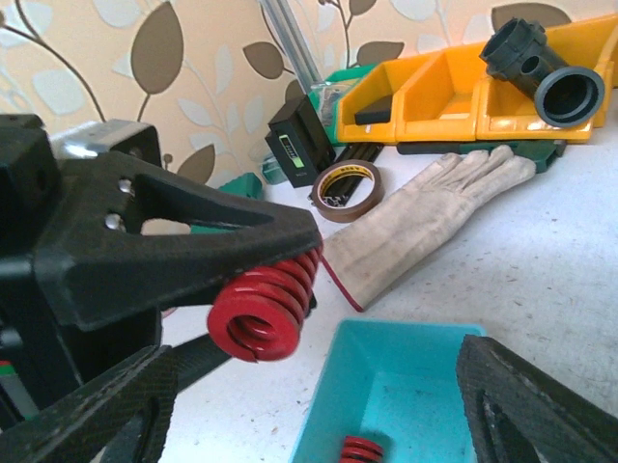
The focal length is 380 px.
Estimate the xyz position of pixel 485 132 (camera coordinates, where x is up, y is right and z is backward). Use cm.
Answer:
(11.9, 21.9, -45.6)

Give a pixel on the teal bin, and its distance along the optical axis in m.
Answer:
[406, 376], 0.310 m

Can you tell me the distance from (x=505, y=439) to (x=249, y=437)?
0.995 feet

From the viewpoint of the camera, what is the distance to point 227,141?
71.5 cm

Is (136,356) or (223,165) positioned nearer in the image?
(136,356)

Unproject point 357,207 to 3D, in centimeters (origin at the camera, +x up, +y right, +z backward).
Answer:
(2.9, 6.7, -48.6)

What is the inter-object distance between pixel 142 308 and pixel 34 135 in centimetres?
5.8

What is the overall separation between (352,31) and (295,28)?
5.09 inches

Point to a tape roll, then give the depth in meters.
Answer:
[348,188], 0.541 meters

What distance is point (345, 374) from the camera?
0.287 metres

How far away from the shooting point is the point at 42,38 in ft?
1.665

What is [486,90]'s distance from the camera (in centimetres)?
44.9

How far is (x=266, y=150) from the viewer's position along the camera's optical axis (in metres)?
0.681

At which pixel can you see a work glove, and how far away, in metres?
[425, 227], 0.391 metres

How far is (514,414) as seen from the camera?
0.226 ft

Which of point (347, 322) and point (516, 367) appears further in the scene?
point (347, 322)

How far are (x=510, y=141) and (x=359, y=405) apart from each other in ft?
1.146

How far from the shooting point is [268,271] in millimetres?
119

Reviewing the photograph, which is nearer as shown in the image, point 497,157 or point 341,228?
point 497,157

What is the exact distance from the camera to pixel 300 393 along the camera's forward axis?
0.341m

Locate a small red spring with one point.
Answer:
[362, 450]
